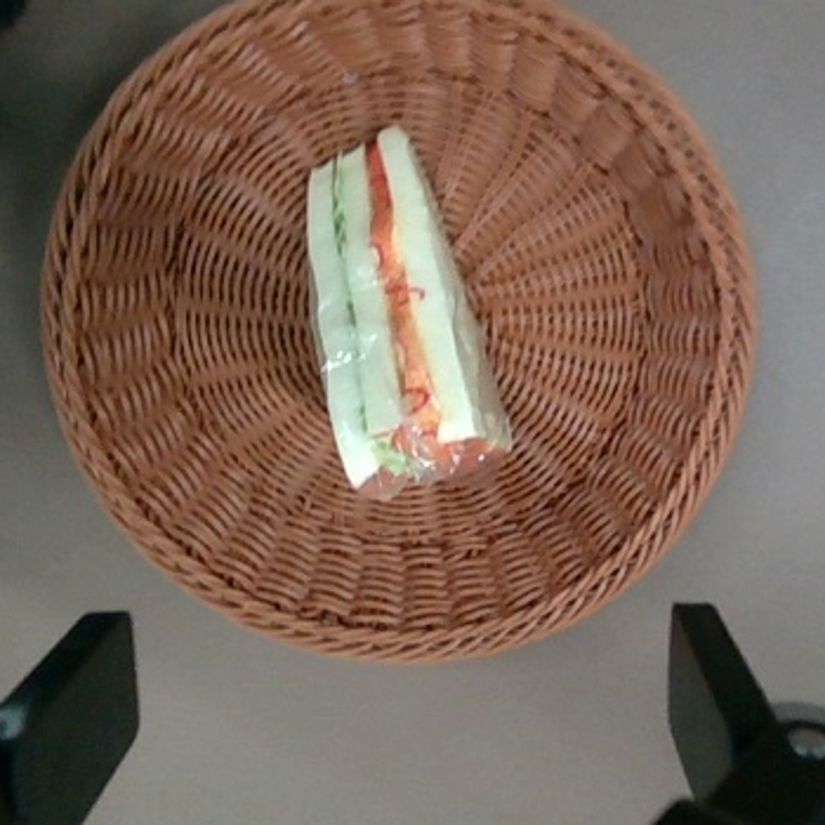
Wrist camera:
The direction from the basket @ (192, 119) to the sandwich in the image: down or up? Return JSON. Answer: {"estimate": "down"}
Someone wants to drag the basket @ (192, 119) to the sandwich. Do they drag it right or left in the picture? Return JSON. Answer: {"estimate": "right"}
